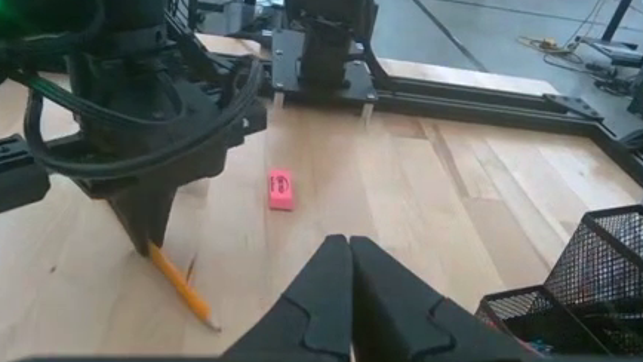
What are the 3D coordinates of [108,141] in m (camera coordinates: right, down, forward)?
(-0.115, -0.021, 0.256)

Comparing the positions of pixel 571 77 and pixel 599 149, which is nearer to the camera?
pixel 599 149

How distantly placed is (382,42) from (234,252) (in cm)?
304.4

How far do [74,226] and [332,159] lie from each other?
0.244 metres

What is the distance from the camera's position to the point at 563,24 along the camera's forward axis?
4.375m

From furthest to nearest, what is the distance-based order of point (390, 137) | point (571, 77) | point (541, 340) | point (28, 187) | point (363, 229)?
1. point (571, 77)
2. point (390, 137)
3. point (363, 229)
4. point (541, 340)
5. point (28, 187)

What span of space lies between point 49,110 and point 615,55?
4.130 m

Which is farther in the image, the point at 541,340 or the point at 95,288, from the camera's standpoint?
the point at 541,340

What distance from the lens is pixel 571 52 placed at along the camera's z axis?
3744mm

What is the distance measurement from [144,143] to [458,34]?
3884mm

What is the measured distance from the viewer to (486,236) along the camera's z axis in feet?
1.394

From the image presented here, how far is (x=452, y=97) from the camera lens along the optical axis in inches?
25.72

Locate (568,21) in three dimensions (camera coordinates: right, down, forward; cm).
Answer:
(221.2, -143.0, 437.9)

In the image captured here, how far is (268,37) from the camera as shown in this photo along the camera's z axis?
689 mm

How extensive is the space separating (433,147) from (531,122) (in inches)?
6.89

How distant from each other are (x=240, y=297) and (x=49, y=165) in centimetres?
14.5

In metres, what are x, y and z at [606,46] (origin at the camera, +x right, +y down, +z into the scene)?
(2.178, -1.025, 3.734)

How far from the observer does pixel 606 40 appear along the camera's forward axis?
3.846 metres

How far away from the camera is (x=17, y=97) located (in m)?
0.475

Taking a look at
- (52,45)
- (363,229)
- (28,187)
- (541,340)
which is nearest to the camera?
(52,45)

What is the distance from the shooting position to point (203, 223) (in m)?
0.372

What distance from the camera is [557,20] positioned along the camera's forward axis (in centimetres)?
446.6

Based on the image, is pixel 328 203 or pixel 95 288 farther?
pixel 328 203
